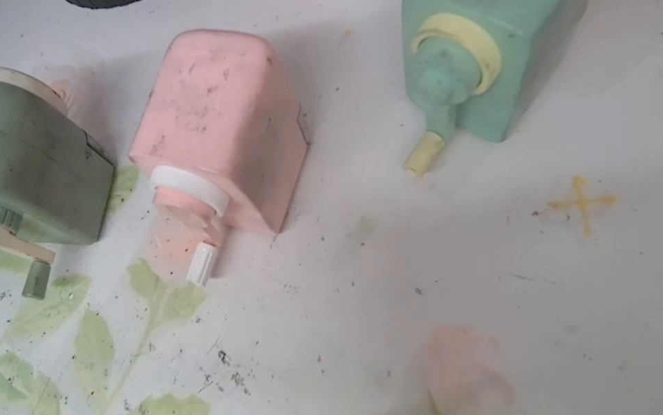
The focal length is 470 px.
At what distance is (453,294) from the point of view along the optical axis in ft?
0.728

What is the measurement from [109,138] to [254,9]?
122mm

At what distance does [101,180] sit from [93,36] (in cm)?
12.2

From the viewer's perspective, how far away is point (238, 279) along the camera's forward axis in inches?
9.45

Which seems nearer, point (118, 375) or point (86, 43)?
point (118, 375)

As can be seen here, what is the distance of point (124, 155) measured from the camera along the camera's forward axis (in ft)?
0.912

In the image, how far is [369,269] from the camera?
0.231m

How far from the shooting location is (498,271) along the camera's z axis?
0.730ft

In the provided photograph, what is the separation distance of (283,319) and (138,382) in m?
0.084

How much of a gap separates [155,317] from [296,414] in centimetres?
9.1

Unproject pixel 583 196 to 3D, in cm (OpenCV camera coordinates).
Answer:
(11.0, -0.4, 22.8)

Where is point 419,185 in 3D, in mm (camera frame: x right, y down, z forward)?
(42, -10, 241)

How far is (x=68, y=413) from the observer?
0.231 metres

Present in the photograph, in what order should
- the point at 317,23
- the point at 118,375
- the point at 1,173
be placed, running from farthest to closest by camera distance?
the point at 317,23 → the point at 118,375 → the point at 1,173

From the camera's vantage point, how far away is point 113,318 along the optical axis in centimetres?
24.4

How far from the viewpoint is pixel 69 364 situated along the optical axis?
239mm

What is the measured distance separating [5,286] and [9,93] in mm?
123

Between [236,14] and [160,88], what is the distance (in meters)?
0.128

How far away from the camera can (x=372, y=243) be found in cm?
23.5

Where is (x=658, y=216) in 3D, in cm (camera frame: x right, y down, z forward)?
(13.5, 0.4, 22.0)

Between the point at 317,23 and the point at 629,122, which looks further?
the point at 317,23

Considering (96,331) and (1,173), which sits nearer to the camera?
(1,173)

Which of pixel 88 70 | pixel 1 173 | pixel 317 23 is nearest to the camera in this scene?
pixel 1 173
